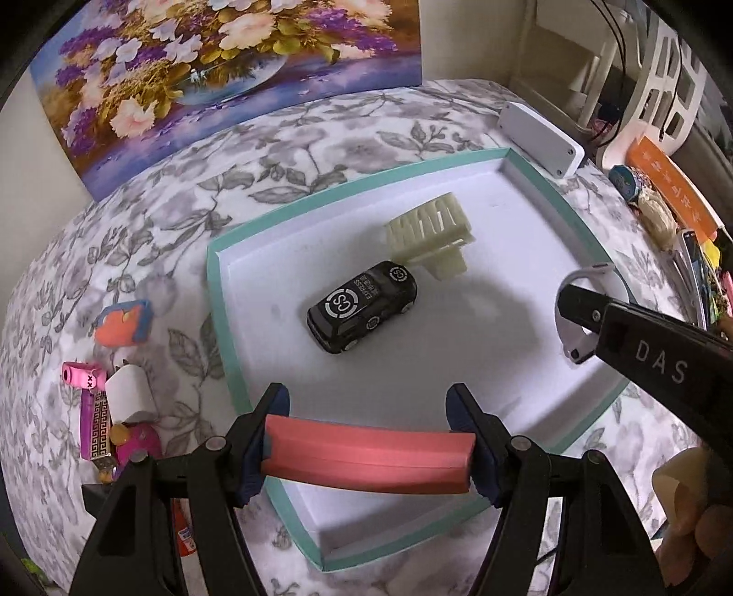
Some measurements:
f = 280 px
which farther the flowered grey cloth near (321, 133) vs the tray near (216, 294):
the flowered grey cloth
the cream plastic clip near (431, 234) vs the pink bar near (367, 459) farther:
the cream plastic clip
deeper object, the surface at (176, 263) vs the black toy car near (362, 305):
the surface at (176, 263)
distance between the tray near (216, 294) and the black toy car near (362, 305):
10.2 cm
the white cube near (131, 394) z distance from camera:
14.7 cm
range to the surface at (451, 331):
17.9 cm
